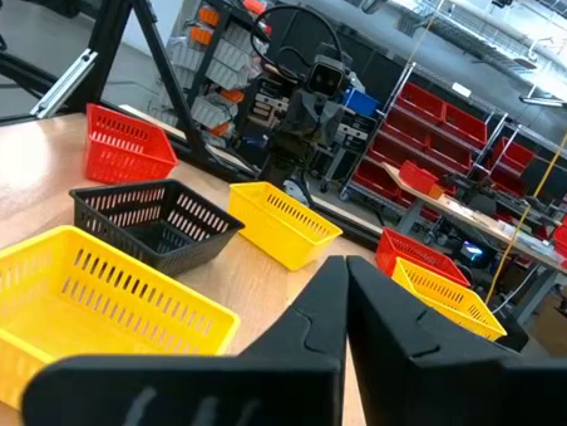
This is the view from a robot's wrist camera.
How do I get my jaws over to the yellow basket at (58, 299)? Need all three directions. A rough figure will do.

Left 20 centimetres, then down 12 centimetres, then forward 16 centimetres.

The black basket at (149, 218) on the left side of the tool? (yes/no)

Yes.

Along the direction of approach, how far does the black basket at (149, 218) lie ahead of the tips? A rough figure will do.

Approximately 33 centimetres.

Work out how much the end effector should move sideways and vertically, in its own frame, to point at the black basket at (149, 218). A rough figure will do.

Left 19 centimetres, then down 13 centimetres.

